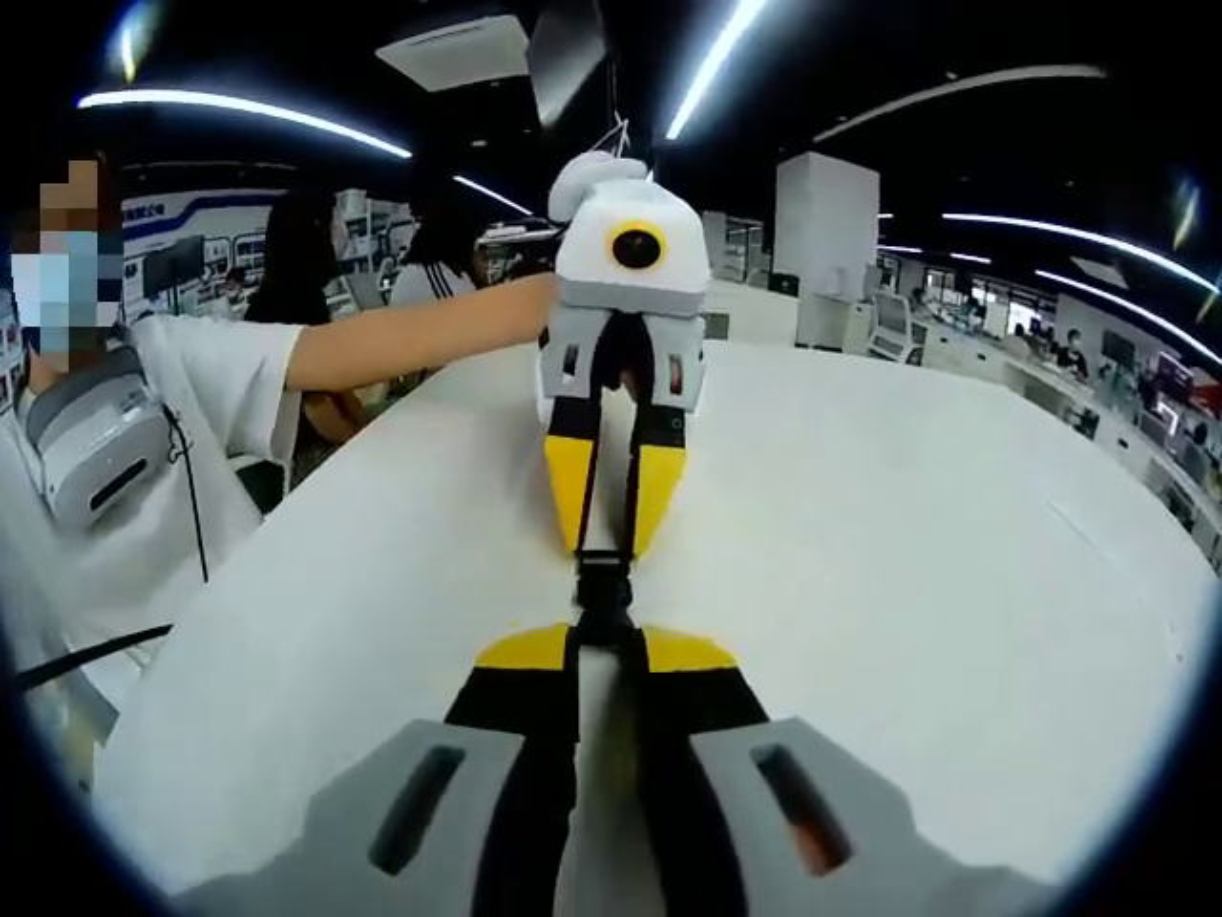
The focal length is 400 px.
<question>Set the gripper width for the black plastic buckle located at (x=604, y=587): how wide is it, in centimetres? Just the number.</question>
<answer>2</answer>
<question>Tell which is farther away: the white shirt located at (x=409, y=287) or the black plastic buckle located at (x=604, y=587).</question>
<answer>white shirt</answer>
